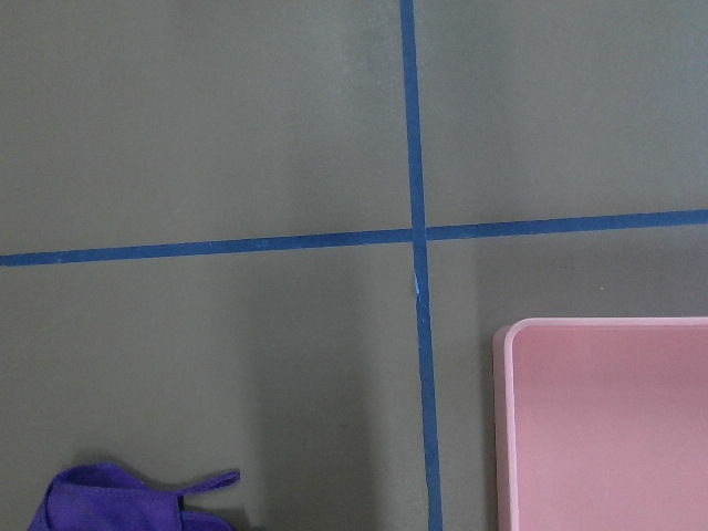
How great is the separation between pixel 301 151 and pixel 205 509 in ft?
0.935

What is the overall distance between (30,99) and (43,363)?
221 mm

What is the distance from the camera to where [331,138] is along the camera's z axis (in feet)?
1.300

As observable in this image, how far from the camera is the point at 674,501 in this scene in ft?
1.129

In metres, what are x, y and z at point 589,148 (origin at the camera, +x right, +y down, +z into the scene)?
(0.171, -0.084, 0.374)

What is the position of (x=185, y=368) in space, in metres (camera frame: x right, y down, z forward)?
(-0.132, 0.082, 0.398)

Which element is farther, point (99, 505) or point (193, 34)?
point (193, 34)

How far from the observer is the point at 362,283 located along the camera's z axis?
0.386 m

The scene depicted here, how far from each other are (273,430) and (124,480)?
0.122 m

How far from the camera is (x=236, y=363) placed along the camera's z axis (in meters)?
0.394

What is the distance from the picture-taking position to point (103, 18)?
1.395 ft

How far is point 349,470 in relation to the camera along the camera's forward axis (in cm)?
37.9

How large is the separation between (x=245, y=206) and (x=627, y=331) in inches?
11.63

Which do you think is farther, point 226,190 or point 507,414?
point 226,190

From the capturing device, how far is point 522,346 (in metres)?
0.366

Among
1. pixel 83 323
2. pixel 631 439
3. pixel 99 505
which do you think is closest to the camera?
pixel 631 439

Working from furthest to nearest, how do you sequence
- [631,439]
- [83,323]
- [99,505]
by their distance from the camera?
[83,323] > [99,505] > [631,439]

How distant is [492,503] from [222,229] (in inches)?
11.25

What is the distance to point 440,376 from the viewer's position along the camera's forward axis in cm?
37.5

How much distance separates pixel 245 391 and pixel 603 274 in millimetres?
278

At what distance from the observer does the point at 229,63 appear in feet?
1.344

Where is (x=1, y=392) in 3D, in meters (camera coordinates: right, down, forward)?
(-0.289, 0.105, 0.416)

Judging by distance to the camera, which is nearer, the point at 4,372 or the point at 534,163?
the point at 534,163
